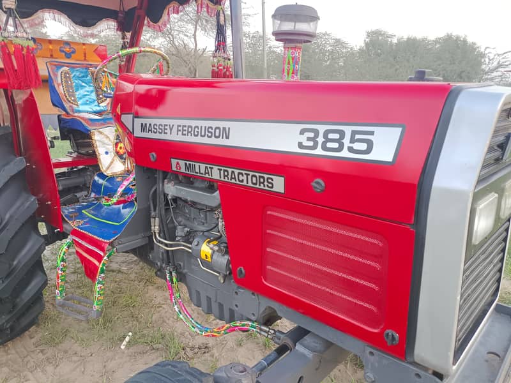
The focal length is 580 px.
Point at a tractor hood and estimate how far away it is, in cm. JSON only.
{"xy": [289, 135], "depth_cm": 190.5}
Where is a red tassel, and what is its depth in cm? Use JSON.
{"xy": [20, 67], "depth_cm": 271.3}
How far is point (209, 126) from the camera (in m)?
2.145
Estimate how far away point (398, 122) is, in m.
1.708
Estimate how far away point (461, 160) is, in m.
1.601
